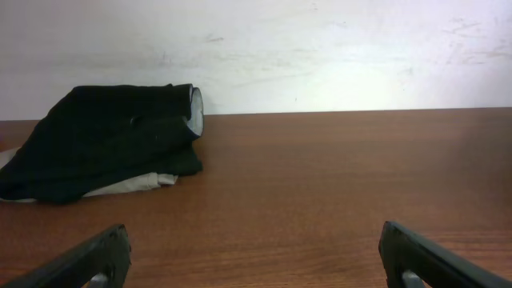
Query: What's the range from the camera to the grey cloth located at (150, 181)? Report lengths in millimetres. A rough figure will do. Say it as you would aloud.
Result: three hundred sixty-six millimetres
Query: State whether the grey cloth appears left or right of the gripper.
Result: left
